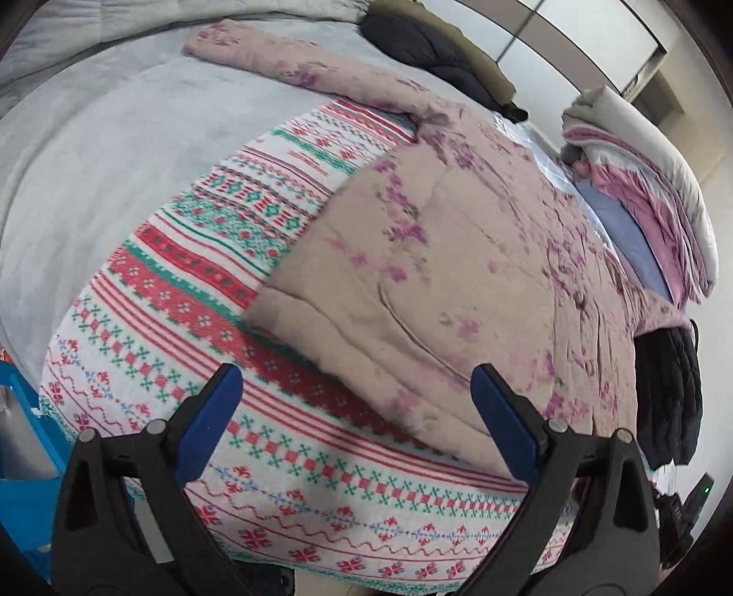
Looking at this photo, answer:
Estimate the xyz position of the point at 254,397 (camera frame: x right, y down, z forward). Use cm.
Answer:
(-5.5, 5.7, 13.7)

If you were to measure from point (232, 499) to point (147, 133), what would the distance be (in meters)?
0.344

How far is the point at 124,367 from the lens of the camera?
4.67 inches

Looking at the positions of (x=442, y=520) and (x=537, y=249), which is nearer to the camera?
(x=442, y=520)

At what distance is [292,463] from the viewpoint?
0.415 ft

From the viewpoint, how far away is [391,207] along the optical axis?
0.656 feet

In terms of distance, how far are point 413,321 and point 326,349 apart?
0.174 ft

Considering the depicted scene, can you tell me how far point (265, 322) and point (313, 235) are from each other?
2.29 inches

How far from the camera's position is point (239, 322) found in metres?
0.153

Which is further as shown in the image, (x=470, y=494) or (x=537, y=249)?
(x=537, y=249)

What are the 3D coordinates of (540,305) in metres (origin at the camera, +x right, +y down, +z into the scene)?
(0.165, 0.013, 0.212)

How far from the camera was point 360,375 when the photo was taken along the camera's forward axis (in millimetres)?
136

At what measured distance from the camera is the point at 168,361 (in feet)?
0.430

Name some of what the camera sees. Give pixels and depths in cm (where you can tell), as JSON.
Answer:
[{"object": "blue crate", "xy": [23, 431]}, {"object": "patterned blanket", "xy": [220, 284], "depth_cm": 16.0}, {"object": "pink floral padded coat", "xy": [458, 257], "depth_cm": 20.1}]

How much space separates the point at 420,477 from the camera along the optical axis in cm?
14.0

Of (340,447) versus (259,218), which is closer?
(340,447)

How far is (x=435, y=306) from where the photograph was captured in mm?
167

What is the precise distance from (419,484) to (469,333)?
10.0cm
